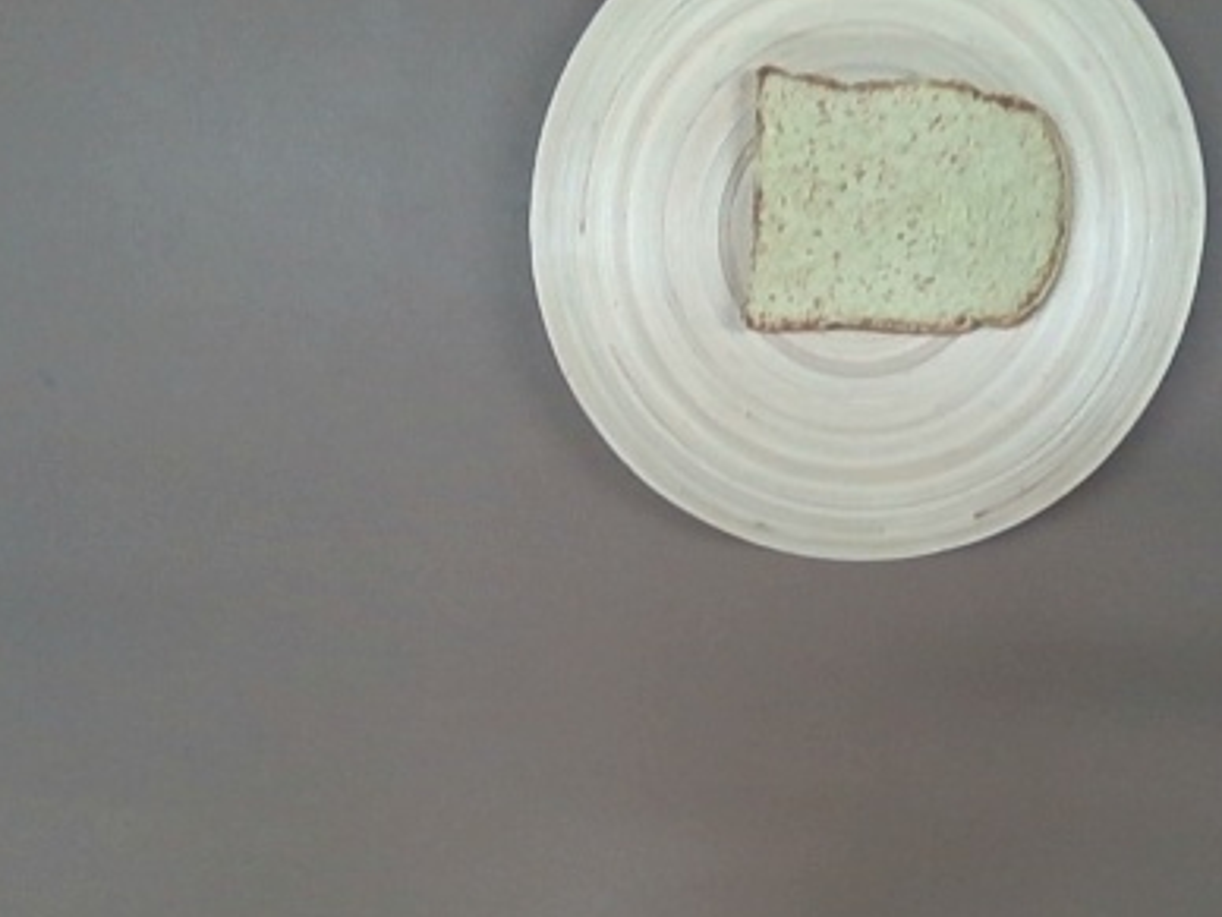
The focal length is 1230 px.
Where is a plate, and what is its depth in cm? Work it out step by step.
Location: (836, 442)
Edge pixels: (533, 215), (1201, 215)
Apparent size = 1201 - 533 = 668 px
Actual size ≈ 29.8 cm
Distance = focal length · actual size / apparent size = 1230 · 29.8 / 668 = 54.9 cm
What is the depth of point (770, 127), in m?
0.548
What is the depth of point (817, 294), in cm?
56.3
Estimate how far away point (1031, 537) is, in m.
0.614
